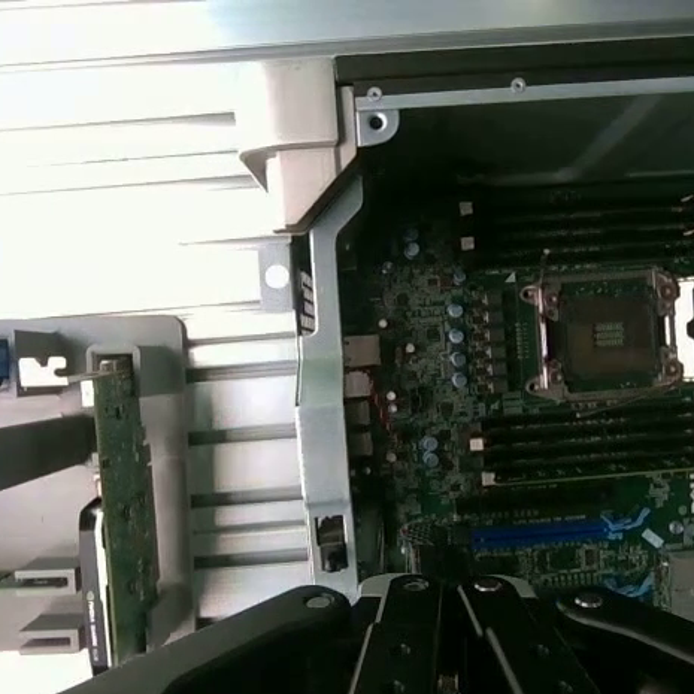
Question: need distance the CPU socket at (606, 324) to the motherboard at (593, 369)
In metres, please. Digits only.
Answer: 0.028

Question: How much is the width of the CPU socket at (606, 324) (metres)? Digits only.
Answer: 0.081

